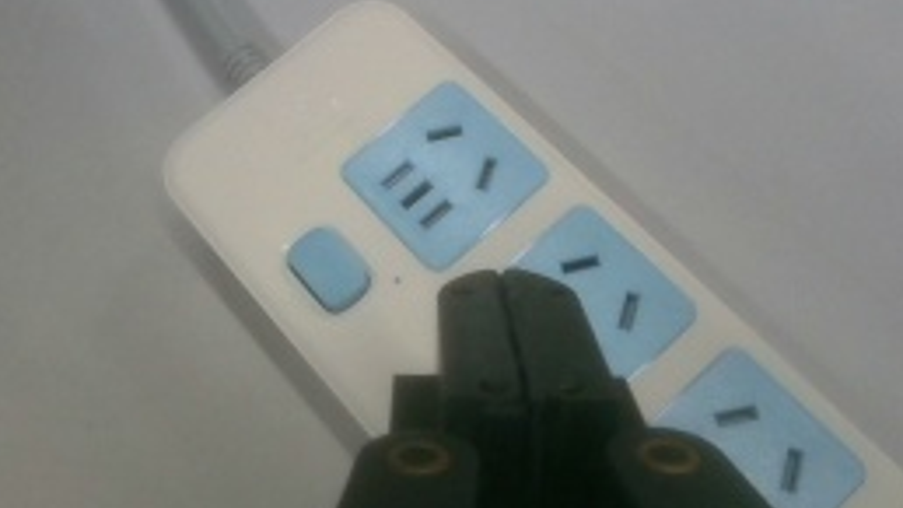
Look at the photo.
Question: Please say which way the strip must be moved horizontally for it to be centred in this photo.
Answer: right

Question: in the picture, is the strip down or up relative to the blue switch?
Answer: up

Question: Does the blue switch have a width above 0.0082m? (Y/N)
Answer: Y

